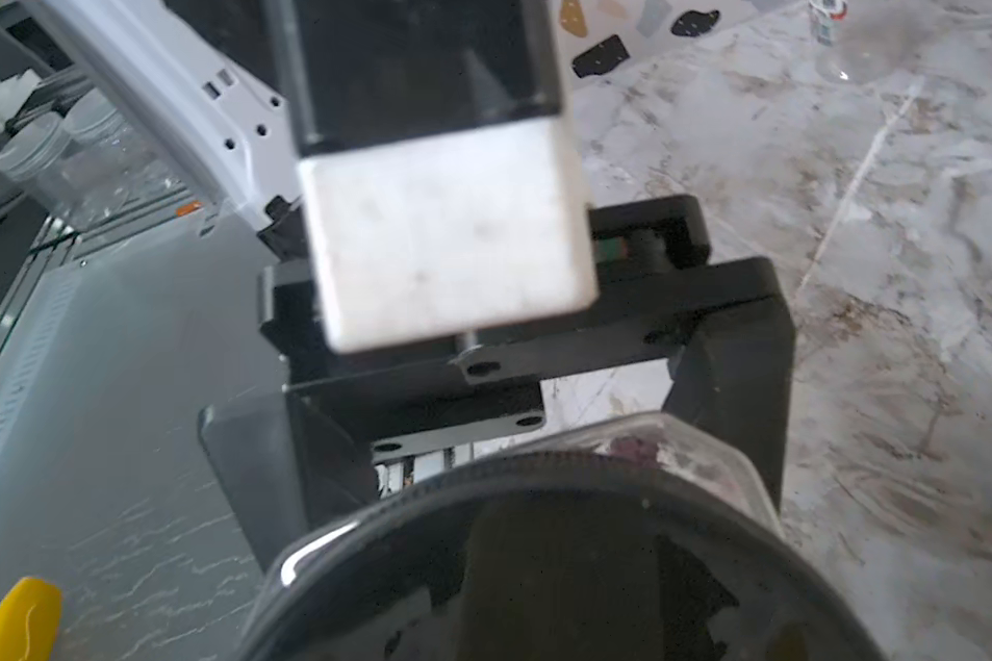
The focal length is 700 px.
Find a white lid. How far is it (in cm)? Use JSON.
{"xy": [43, 137], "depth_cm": 79.3}
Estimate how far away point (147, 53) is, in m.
0.360
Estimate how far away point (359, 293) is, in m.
0.074
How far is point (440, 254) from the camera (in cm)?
7.3
